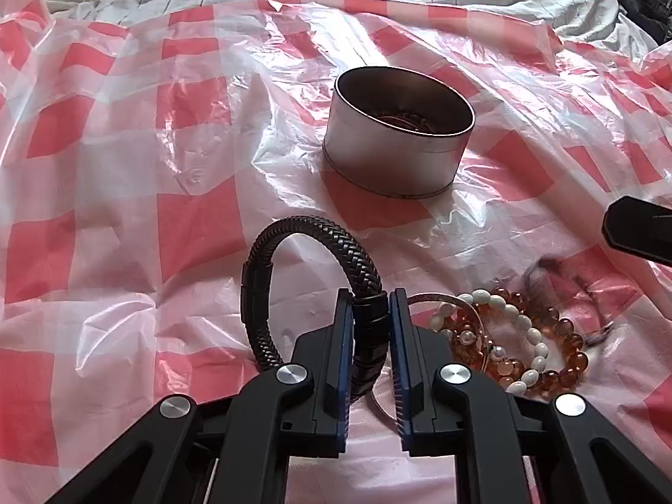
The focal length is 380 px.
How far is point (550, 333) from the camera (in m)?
0.189
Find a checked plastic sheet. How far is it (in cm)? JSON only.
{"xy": [91, 174], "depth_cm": 19.5}
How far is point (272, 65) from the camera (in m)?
0.318
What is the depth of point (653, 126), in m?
0.388
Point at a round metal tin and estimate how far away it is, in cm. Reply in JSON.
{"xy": [399, 131], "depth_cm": 21.1}
